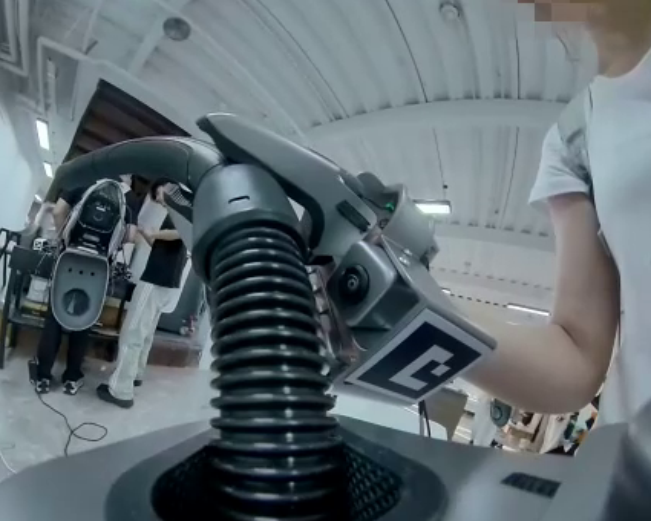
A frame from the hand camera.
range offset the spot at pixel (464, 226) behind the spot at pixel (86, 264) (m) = 2.3
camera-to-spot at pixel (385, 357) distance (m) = 0.1
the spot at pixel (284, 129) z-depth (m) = 2.5
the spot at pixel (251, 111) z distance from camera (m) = 2.3
